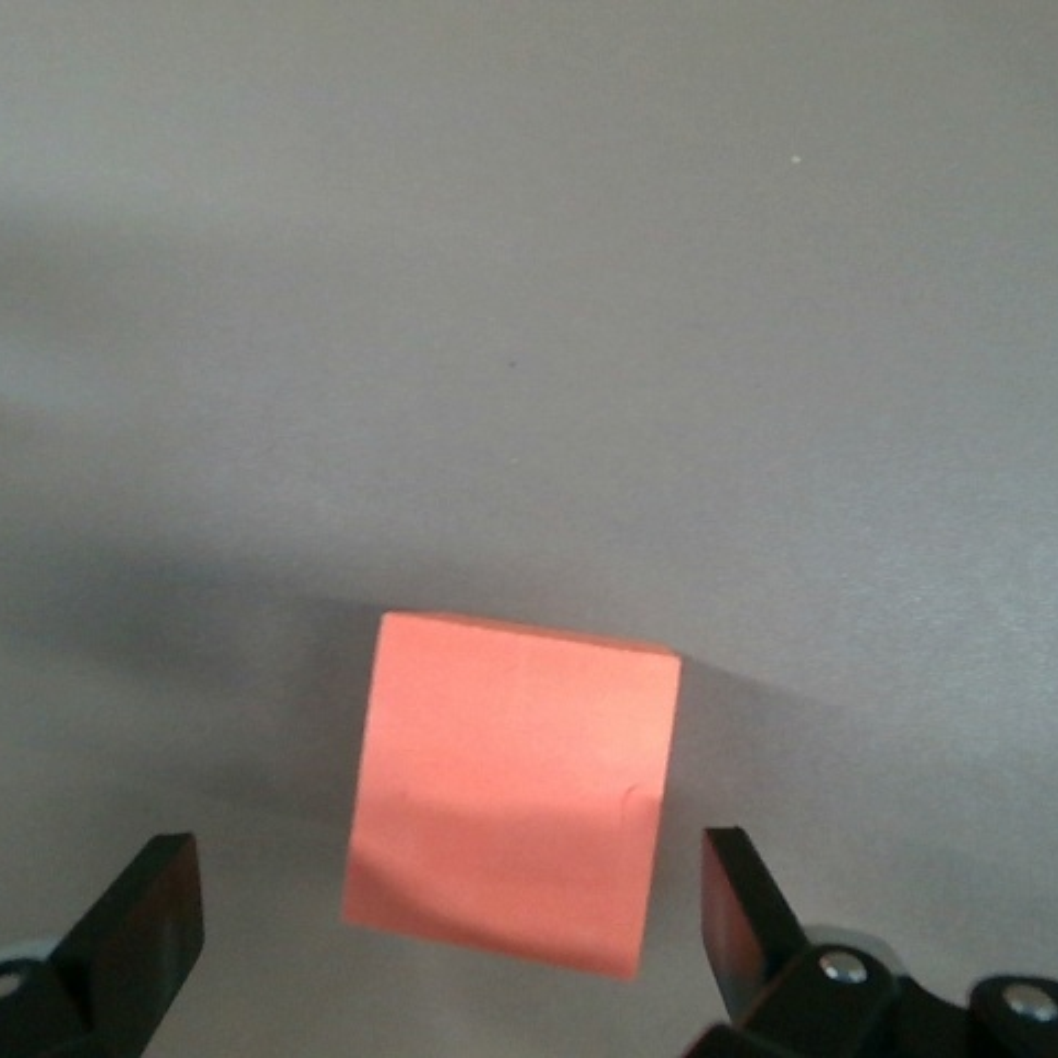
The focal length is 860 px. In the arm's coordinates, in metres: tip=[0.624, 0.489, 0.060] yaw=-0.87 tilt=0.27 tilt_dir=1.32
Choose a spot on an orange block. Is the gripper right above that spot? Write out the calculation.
Orange block: pixel (512, 781)
Where the gripper would land: (454, 843)
Gap right in the picture ~ 0.012 m
Gap up in the picture ~ 0.012 m
Picture right, in the arm's axes = (cos(yaw), sin(yaw)) = (cos(-0.87), sin(-0.87)) = (0.645, -0.764)
Picture up, in the arm's axes = (-sin(yaw), cos(yaw)) = (0.764, 0.645)
Move = gap right * picture right + gap up * picture up = 0.012 * (0.645, -0.764) + 0.012 * (0.764, 0.645) = (0.017, -0.001) m
New position = tip + move = (0.624, 0.489) + (0.017, -0.001) = (0.641, 0.488) m
Length of the move = sqrt(0.017**2 + (-0.001)**2) = 0.017 m
Lined up (within 0.02 m)? 0.017 < 0.02, so yes
